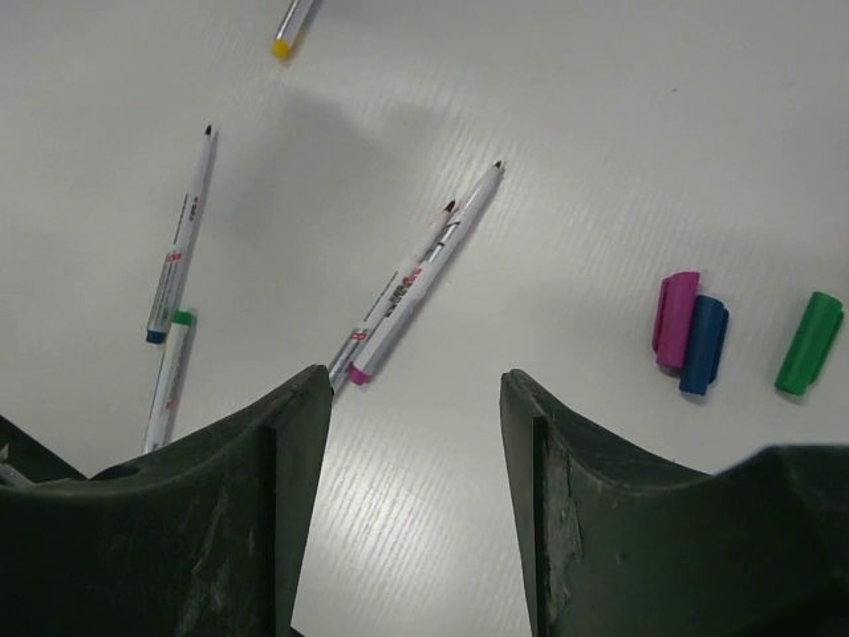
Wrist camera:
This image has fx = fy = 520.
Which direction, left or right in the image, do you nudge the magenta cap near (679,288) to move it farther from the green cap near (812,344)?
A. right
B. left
B
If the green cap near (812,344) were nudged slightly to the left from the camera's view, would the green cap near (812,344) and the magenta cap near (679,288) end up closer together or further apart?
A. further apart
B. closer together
B
